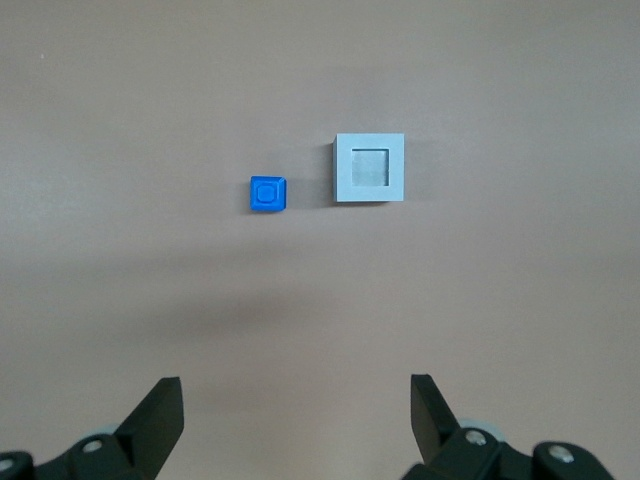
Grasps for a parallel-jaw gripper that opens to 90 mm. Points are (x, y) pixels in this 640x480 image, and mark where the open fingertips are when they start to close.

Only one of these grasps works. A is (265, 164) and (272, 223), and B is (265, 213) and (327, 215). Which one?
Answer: A

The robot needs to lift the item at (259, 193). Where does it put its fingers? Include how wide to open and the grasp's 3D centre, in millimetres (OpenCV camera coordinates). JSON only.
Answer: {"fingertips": [[244, 193], [292, 194]], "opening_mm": 67, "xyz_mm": [-79, -66, 545]}

